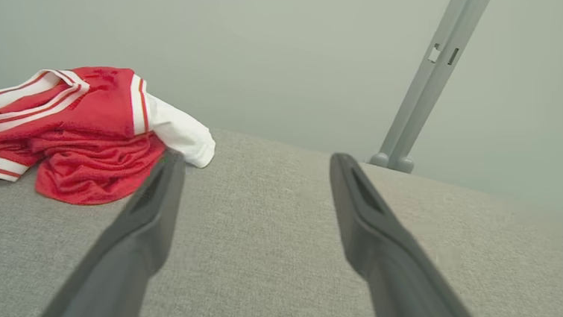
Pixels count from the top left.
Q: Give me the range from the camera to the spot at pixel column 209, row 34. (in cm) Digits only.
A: 67
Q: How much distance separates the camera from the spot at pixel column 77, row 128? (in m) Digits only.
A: 0.30
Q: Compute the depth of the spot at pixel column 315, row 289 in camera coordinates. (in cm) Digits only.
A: 28
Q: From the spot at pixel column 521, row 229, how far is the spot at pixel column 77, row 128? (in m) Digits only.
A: 0.50
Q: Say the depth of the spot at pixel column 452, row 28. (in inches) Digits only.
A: 27
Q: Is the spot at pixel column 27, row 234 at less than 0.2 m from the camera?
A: no
